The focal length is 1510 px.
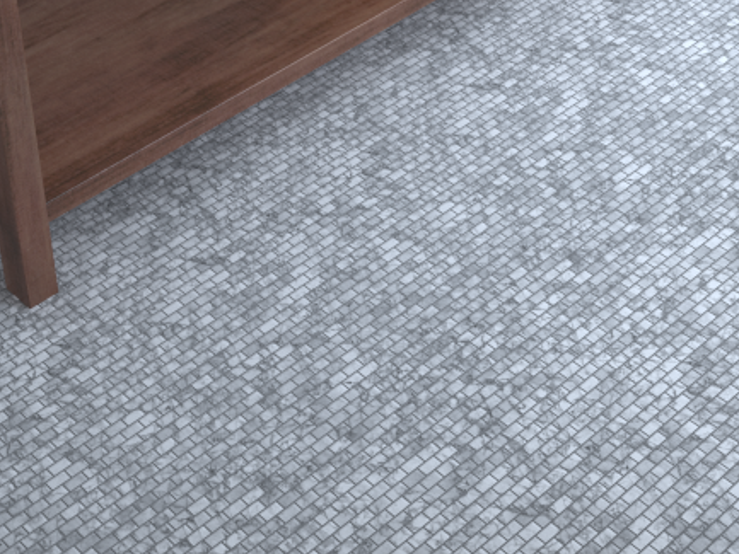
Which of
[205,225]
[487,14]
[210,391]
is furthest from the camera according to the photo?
[487,14]

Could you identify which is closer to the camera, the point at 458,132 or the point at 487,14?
the point at 458,132

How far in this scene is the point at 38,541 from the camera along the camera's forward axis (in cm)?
192

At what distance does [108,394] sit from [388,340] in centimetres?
41

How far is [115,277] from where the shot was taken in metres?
2.26

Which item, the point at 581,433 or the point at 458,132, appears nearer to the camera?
the point at 581,433

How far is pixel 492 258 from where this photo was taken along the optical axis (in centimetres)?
232

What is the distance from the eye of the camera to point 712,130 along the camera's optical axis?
2.56 metres

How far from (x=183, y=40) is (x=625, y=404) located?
2.97 ft

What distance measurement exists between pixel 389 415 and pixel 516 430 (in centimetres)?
17

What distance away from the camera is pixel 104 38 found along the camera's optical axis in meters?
2.42

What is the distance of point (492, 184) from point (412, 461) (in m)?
0.58

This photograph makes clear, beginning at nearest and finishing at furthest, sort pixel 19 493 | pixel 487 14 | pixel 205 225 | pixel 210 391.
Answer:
1. pixel 19 493
2. pixel 210 391
3. pixel 205 225
4. pixel 487 14

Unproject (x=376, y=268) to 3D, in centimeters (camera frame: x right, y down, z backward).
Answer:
(1, -1, -230)

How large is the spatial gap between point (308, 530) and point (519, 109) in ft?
3.08

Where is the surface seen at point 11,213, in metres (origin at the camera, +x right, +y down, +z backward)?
(-0.50, -0.09, -2.08)

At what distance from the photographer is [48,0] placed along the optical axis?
249 cm

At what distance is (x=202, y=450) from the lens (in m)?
2.04

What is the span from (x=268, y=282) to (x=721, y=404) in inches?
26.2

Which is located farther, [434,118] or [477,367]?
[434,118]

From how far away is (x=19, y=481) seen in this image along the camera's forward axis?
78.1 inches

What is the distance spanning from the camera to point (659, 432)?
6.87 ft

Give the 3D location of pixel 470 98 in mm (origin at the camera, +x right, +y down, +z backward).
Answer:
(170, -306, -2601)
